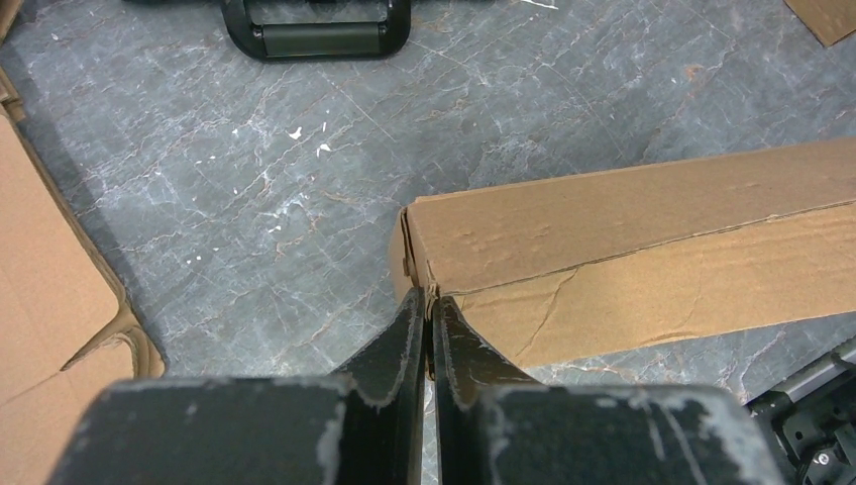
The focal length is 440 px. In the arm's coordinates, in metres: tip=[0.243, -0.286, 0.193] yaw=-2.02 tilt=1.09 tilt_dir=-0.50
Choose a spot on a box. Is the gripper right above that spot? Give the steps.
Box: pixel (76, 344)
Going straight down, the gripper lands at: (406, 317)
Error right in the image ≈ -0.217 m
Error up in the image ≈ -0.017 m
Image right, in the arm's axes = (cos(yaw), sin(yaw)) = (cos(-2.02), sin(-2.02)) = (-0.434, -0.901)
Image up, in the arm's axes = (-sin(yaw), cos(yaw)) = (0.901, -0.434)
Move = error right * image right + error up * image up = -0.217 * (-0.434, -0.901) + (-0.017) * (0.901, -0.434) = (0.079, 0.203) m
Target = tip + move = (0.243, -0.286) + (0.079, 0.203) = (0.322, -0.083) m
Length of the move = sqrt(0.079^2 + 0.203^2) = 0.218 m
Lined up (within 0.02 m)? 0.218 >= 0.02, so no
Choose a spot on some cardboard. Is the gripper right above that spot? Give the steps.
Cardboard: pixel (741, 243)
Going straight down, the gripper lands at: (406, 317)
Error right in the image ≈ 0.127 m
Error up in the image ≈ 0.022 m
Image right, in the arm's axes = (cos(yaw), sin(yaw)) = (cos(-2.02), sin(-2.02)) = (-0.434, -0.901)
Image up, in the arm's axes = (-sin(yaw), cos(yaw)) = (0.901, -0.434)
Move = error right * image right + error up * image up = 0.127 * (-0.434, -0.901) + 0.022 * (0.901, -0.434) = (-0.035, -0.124) m
Target = tip + move = (0.243, -0.286) + (-0.035, -0.124) = (0.208, -0.410) m
Length of the move = sqrt((-0.035)^2 + (-0.124)^2) = 0.129 m
Lined up (within 0.02 m)? 0.129 >= 0.02, so no
